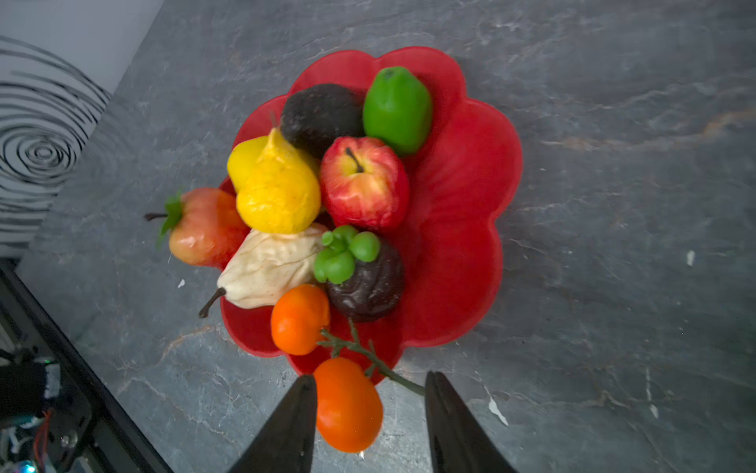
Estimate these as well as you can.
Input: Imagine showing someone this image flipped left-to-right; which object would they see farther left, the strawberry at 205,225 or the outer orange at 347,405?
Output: The outer orange
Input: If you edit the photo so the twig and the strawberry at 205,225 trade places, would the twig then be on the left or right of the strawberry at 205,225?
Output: Left
